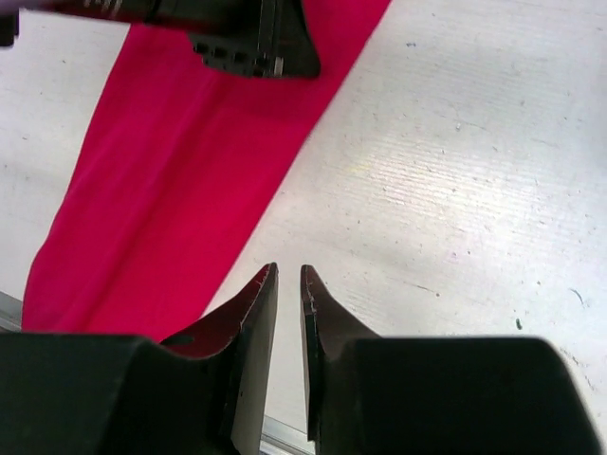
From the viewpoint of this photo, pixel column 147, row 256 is 36 centimetres away.
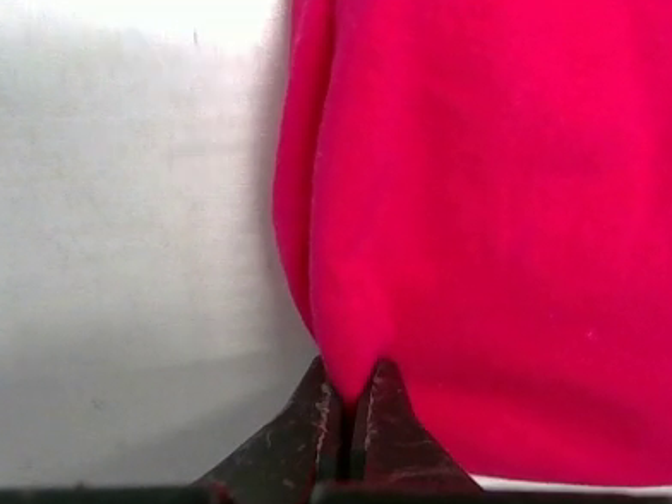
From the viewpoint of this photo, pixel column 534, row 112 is 14 centimetres away.
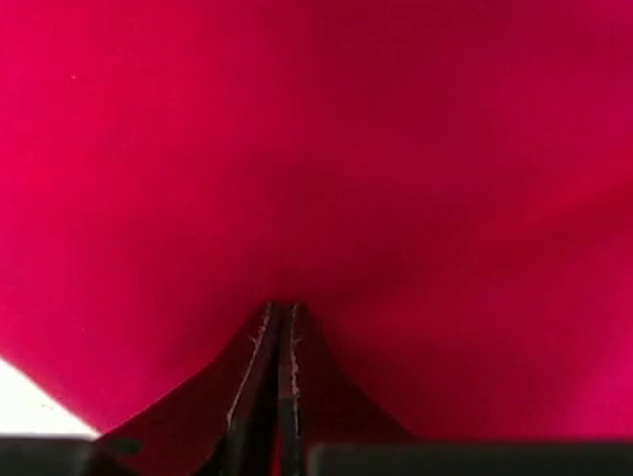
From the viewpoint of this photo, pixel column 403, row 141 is 13 centimetres away.
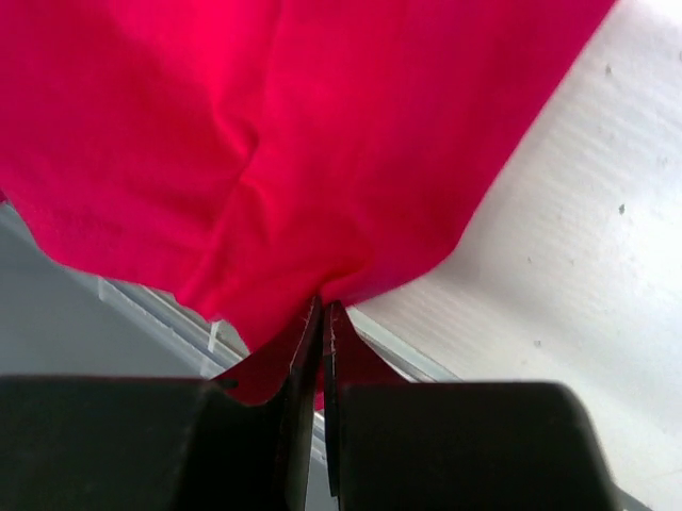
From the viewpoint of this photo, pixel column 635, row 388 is 16 centimetres away.
